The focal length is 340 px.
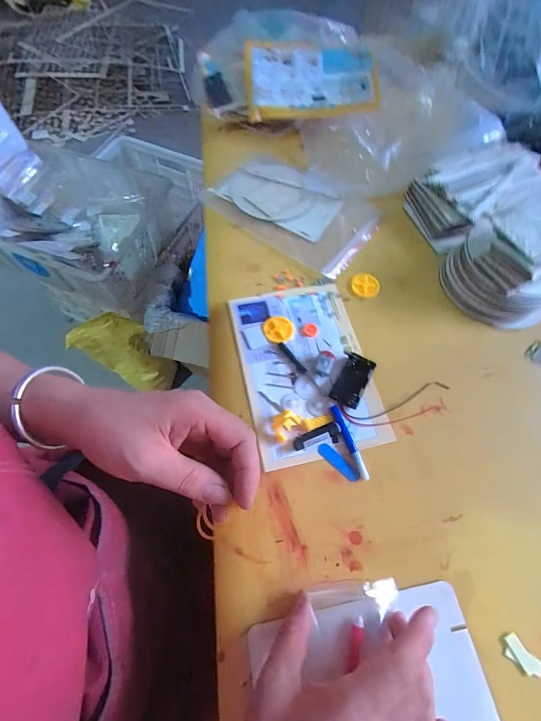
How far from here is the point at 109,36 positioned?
2026mm

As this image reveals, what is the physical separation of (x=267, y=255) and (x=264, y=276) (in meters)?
0.037

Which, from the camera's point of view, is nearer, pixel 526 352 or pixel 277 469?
pixel 277 469

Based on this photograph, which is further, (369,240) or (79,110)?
(79,110)

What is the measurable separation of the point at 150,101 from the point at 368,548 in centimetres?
239.3

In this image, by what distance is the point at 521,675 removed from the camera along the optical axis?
0.879 ft

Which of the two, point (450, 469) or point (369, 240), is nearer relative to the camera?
point (450, 469)

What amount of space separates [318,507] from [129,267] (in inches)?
30.93

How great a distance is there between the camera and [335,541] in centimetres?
30.5

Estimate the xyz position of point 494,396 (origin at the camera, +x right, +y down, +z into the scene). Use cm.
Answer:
(24.5, 3.9, 36.9)

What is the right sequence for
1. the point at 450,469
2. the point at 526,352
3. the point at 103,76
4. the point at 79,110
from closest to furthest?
the point at 450,469 → the point at 526,352 → the point at 79,110 → the point at 103,76

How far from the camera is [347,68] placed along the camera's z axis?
586 millimetres

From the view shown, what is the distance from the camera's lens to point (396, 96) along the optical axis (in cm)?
51.8

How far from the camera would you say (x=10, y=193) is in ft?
2.976

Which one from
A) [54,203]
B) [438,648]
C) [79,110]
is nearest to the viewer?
[438,648]

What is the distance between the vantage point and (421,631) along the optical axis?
0.227 m

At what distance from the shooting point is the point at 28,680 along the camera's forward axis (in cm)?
18.5

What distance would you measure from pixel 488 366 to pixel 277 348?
0.789ft

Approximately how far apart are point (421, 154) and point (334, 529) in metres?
0.522

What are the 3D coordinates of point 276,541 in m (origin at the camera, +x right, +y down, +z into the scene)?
(0.005, 0.164, 0.304)

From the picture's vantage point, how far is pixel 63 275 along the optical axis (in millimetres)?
828

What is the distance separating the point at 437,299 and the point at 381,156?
25.1 cm

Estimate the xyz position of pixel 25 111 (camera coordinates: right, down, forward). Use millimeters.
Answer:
(-1312, -1334, 1800)
